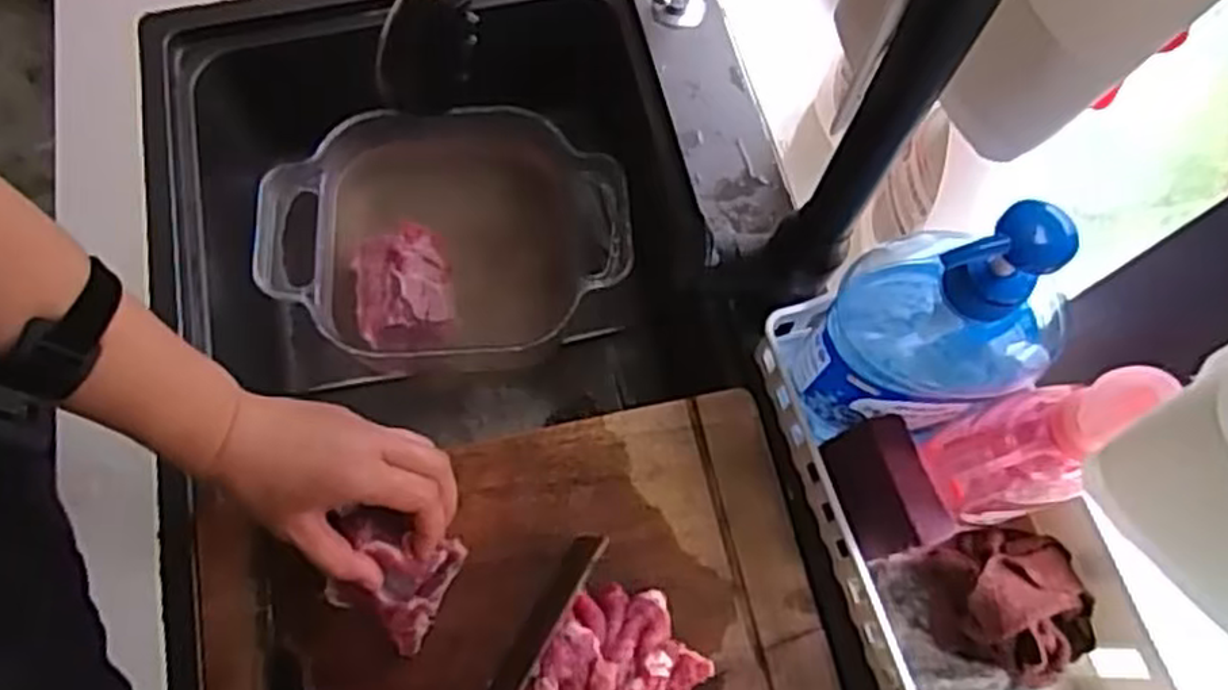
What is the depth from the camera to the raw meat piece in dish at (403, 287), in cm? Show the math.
Edge pixels: (403, 223), (402, 351)
Physical size across the view ≈ 11.3 cm
Apparent size = sqrt((403 - 402)^2 + (351 - 223)^2) = 128 px
Focal length ≈ 890 px
Distance from the camera = focal length * physical size / apparent size = 890 * 11.3 / 128 = 78.6 cm
